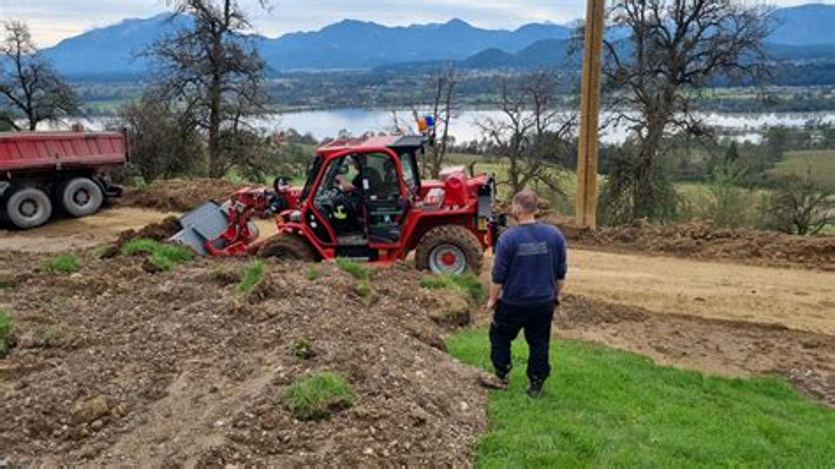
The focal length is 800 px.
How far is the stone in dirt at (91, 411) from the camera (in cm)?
594.7
